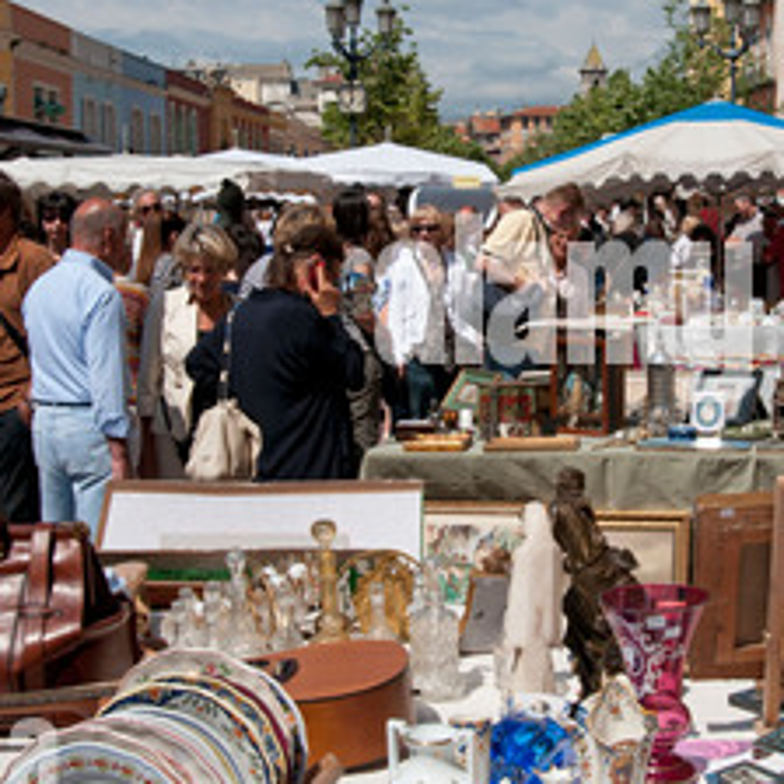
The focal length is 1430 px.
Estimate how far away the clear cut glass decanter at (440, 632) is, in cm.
302.9
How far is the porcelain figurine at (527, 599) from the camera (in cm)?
284.8
